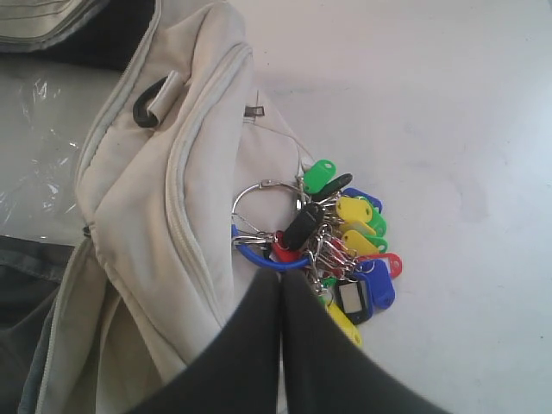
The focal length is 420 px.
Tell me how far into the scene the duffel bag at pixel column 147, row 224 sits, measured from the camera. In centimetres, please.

24.5

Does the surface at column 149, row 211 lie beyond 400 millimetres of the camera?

no

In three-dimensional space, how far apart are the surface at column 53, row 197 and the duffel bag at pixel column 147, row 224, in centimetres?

20.1

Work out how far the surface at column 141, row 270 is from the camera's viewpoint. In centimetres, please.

24.0

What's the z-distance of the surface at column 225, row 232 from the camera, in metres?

0.270

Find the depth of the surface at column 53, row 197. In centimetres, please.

39.7

